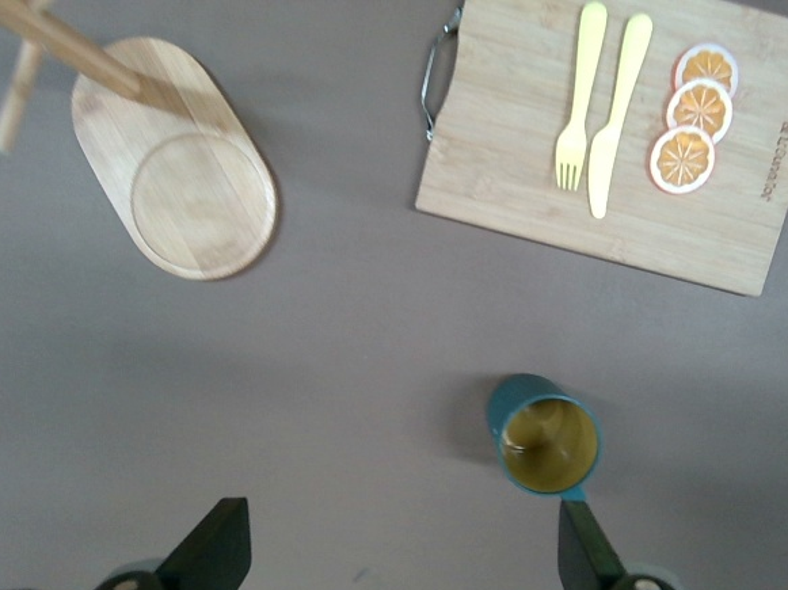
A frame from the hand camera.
Nudging the cup located at 547,437 sideways with fingers on its left side in the camera's view: away from the gripper or toward the gripper?
away from the gripper
To move the cup located at 547,437 toward the frame edge it is already nearest, should the wrist yaw left or right?
left
